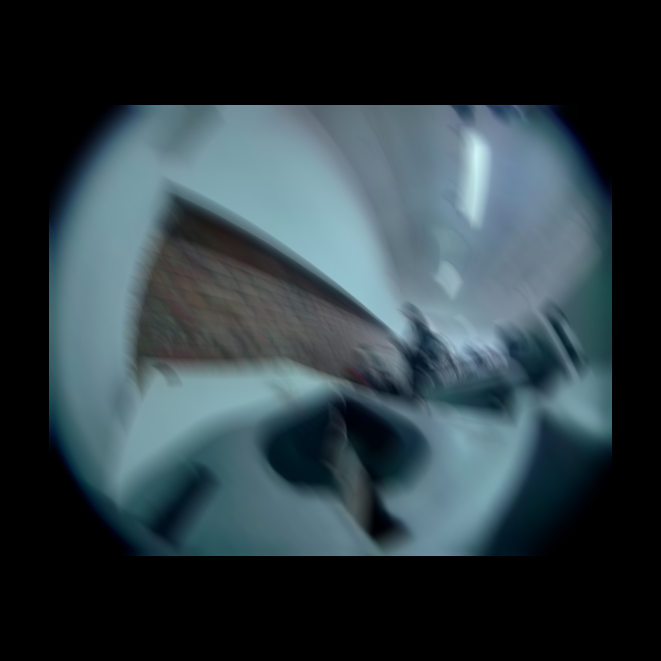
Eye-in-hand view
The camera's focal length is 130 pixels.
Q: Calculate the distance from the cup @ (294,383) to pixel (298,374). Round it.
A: 8 cm
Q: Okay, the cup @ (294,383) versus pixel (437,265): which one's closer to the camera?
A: The cup @ (294,383)
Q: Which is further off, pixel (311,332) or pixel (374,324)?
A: Pixel (374,324)
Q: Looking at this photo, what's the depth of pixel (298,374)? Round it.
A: 51 cm
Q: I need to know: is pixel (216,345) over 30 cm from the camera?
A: Yes
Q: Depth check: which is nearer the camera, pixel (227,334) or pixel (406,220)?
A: Pixel (227,334)
